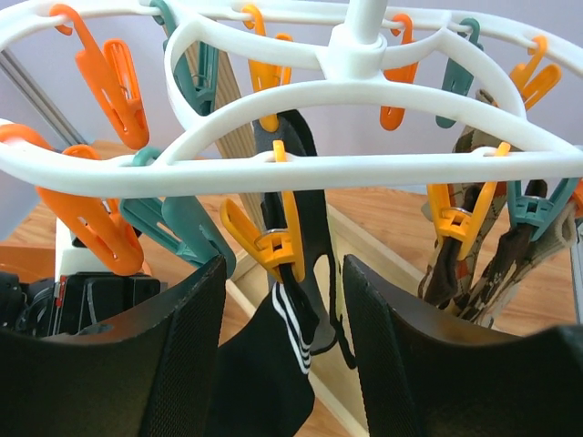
1. To swap the places of the yellow-orange plastic clip @ (276, 248) and the orange clip @ (107, 72), which way in the image must the yellow-orange plastic clip @ (276, 248) move, right or left?
left
2. If the image is turned a quarter turn clockwise, does the yellow-orange plastic clip @ (276, 248) end up lower or higher than the orange clip @ (107, 72)?
lower
